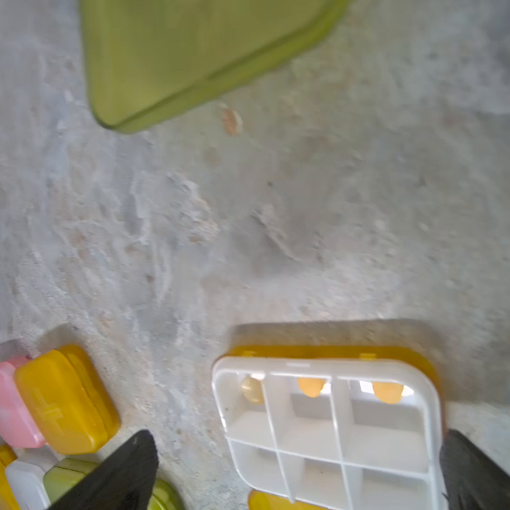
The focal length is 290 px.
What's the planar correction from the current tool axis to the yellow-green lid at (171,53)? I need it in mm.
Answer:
Move the gripper 48 mm to the left and 109 mm up.
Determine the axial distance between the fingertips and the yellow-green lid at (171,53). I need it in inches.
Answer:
Estimated 2.9 in.
